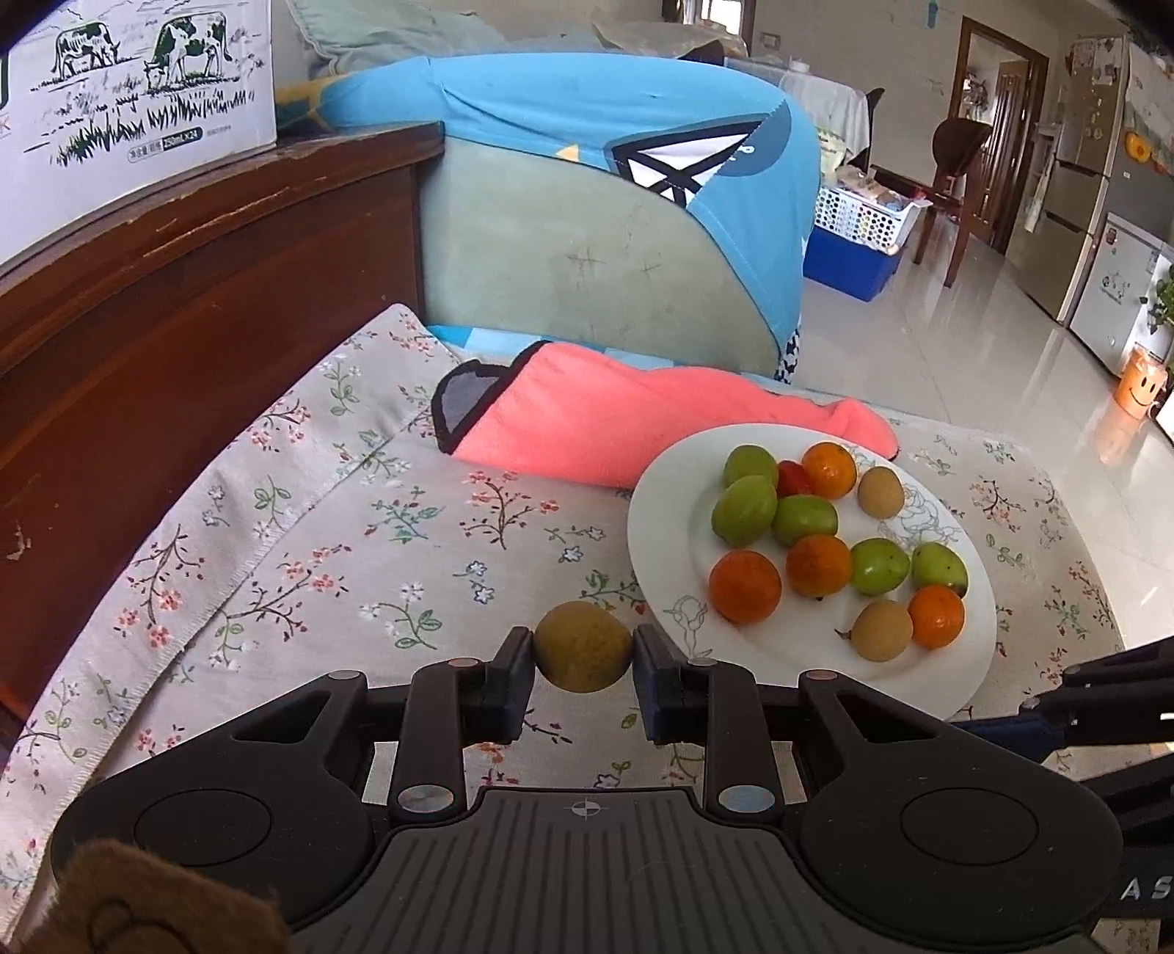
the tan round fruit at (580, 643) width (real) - 2.6 centimetres.
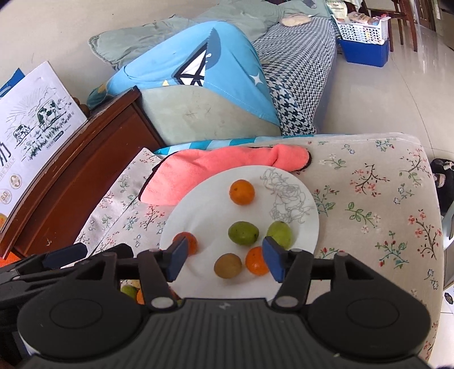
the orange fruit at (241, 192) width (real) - 3.4 centimetres.
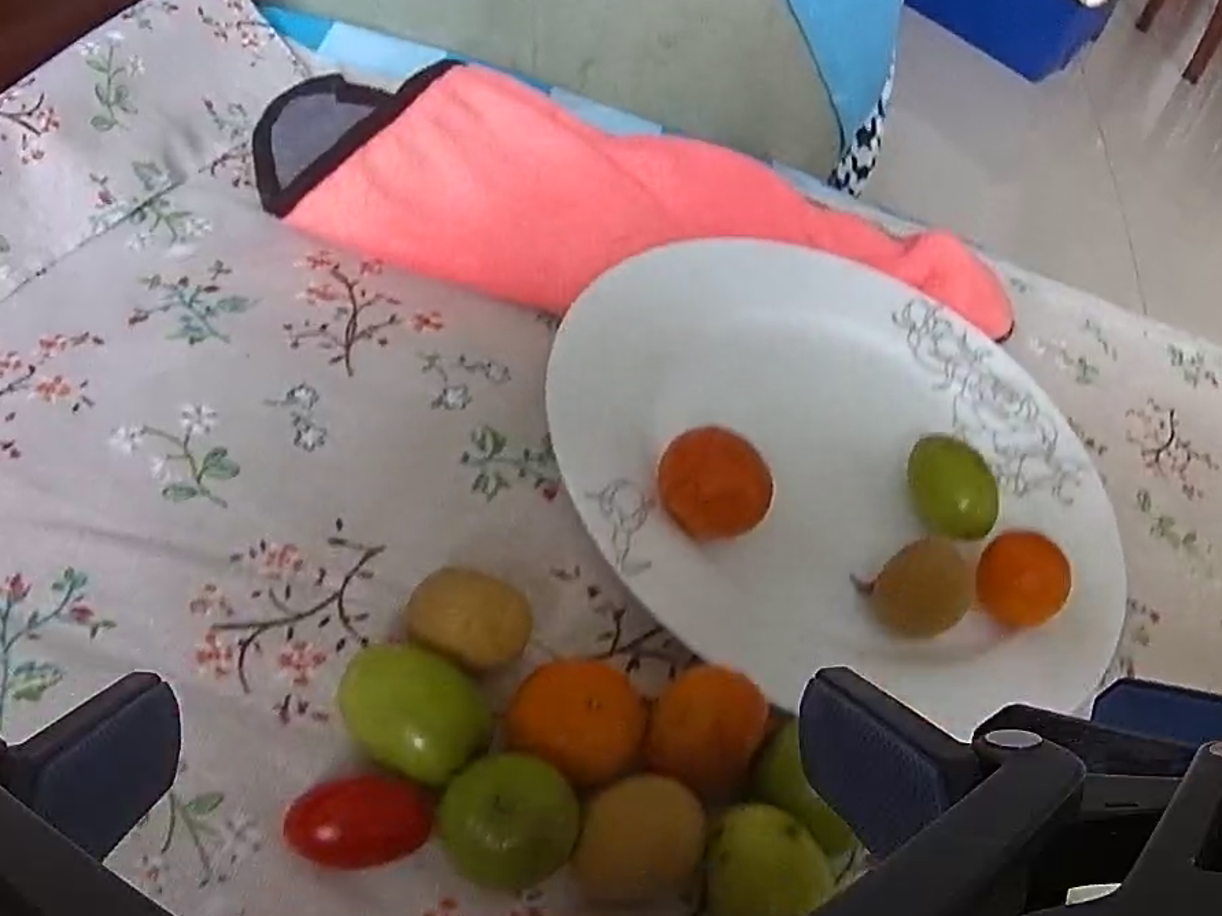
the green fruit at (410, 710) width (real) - 3.4 centimetres.
